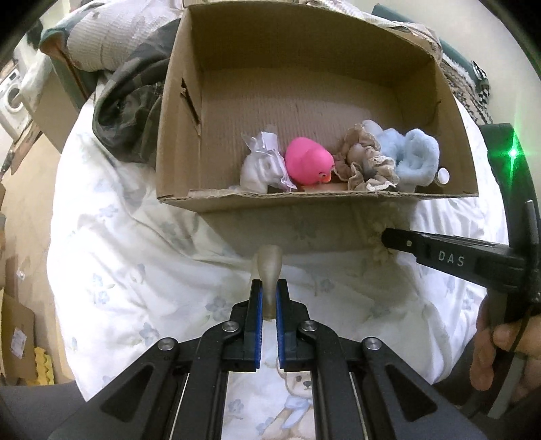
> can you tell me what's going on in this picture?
a black gripper points at a small pale object on a white floral cloth, with an open cardboard box of small toys behind it and a hand holding another black device on the right.
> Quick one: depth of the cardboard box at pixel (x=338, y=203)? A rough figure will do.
The z-distance from the camera to the cardboard box at pixel (x=338, y=203) is 0.21 meters.
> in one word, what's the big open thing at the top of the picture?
box
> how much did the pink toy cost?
can't tell from the photo
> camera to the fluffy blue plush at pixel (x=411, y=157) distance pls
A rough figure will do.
The range from the camera to the fluffy blue plush at pixel (x=411, y=157) is 0.15 meters.
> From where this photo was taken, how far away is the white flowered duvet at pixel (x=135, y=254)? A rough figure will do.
The white flowered duvet at pixel (x=135, y=254) is at a depth of 0.15 meters.
